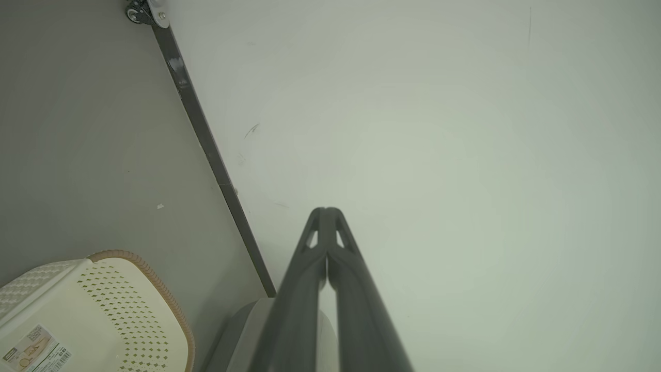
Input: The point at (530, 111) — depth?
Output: 58.7 centimetres.
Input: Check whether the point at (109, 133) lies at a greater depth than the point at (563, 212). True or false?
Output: False.
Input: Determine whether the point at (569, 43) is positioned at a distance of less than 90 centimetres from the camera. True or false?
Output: True.
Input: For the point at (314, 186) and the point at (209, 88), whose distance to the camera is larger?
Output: The point at (314, 186).
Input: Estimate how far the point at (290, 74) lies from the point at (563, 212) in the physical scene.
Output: 84.7 centimetres.
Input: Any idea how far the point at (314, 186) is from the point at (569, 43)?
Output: 69.2 centimetres.
